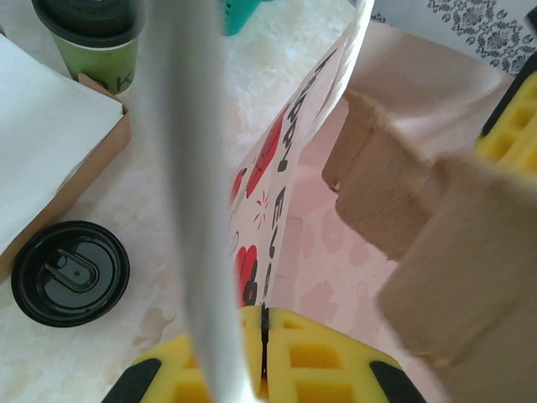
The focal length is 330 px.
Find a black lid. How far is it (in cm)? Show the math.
Pixel: (70, 276)
Edge pixels: (70, 222), (70, 326)
Size in pixels = 326 - 222 = 104 px
True size ≈ 8.8 cm
Distance = focal length * true size / size in pixels = 330 * 8.8 / 104 = 27.9 cm
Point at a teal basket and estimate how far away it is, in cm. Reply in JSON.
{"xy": [233, 17], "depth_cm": 41.3}
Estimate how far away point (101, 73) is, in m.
0.319
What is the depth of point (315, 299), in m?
0.368
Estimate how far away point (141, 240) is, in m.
0.339
